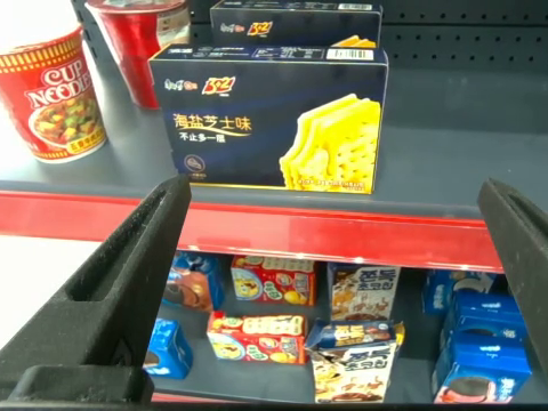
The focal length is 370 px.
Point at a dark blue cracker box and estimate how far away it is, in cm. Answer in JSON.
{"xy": [275, 23], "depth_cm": 36.4}
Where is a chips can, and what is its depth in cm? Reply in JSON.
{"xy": [37, 74], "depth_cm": 30.9}
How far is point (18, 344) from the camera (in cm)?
6.8
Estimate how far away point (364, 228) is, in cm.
31.1
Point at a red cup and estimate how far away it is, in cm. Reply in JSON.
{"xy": [143, 24], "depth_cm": 38.8}
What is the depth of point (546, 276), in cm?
9.2
